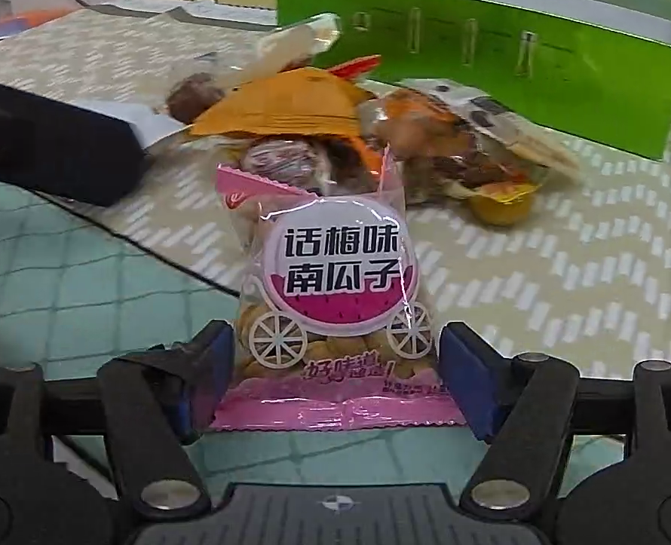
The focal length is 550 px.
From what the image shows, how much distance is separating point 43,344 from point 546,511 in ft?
0.58

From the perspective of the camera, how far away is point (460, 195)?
0.764 feet

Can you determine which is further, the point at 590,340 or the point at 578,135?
the point at 578,135

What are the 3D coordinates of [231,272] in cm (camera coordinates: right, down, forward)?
(-3.9, 0.0, 21.3)

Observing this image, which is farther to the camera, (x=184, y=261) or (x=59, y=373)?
(x=184, y=261)

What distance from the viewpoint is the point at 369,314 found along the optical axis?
14.2 cm

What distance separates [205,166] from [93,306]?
104 millimetres

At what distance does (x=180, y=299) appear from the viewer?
0.20 meters

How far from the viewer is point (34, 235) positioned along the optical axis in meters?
0.23

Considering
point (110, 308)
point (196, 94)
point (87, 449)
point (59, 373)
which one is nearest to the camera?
point (87, 449)

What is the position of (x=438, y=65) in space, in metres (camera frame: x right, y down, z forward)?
(0.064, -0.126, 0.326)

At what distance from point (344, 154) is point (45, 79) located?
0.28 metres

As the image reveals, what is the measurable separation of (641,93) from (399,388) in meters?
0.23

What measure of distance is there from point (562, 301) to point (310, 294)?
0.11 metres

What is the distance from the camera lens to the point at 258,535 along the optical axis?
5.5 cm

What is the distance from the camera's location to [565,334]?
0.19m

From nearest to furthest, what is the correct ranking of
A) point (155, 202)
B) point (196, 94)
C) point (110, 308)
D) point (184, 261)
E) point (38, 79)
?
point (110, 308) < point (184, 261) < point (155, 202) < point (196, 94) < point (38, 79)

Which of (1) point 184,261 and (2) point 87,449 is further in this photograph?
(1) point 184,261

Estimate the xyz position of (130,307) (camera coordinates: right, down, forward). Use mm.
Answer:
(-74, 14, 197)

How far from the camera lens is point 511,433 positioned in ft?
0.24

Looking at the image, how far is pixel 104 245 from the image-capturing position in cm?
22.4

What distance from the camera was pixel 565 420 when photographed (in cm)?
7.6

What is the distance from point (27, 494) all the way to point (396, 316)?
103 millimetres
